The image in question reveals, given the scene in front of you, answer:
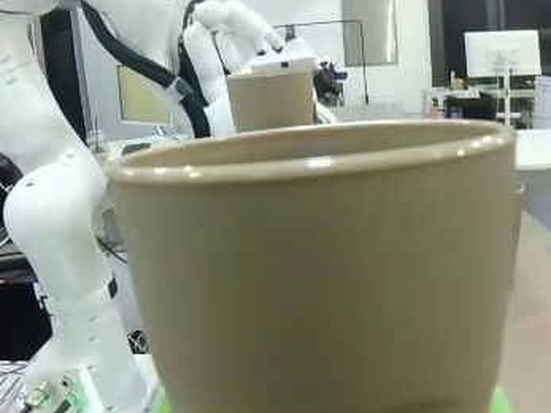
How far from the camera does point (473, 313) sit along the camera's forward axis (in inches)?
3.41

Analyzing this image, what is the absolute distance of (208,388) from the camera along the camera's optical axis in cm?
8.9

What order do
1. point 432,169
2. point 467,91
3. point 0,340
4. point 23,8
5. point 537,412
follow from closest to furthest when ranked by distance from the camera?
point 432,169 < point 537,412 < point 23,8 < point 0,340 < point 467,91

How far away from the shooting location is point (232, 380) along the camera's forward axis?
8.6 centimetres

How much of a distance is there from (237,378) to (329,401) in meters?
0.01

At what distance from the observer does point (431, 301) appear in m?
0.08

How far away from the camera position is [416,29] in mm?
5507

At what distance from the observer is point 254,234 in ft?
0.25

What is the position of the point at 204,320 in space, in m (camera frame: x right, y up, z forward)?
(-0.011, -0.017, 0.084)

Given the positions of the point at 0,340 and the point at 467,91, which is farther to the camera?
the point at 467,91

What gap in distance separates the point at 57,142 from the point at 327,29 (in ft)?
17.02

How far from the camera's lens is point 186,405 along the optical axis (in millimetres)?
96

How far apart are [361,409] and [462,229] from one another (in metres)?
0.03

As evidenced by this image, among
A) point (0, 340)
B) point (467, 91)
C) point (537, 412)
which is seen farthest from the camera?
point (467, 91)

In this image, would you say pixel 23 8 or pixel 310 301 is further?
pixel 23 8

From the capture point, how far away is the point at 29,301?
207.1cm

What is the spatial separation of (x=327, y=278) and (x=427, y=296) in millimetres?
16

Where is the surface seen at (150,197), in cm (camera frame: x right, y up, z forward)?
(-1.9, 0.1, 8.3)

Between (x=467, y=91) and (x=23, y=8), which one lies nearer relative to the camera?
(x=23, y=8)

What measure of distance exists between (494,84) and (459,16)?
2.785 feet

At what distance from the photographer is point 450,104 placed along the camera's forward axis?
203.49 inches

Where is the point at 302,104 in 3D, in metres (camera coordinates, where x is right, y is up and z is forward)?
(0.026, 0.101, 0.553)

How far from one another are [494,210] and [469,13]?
5.96 m
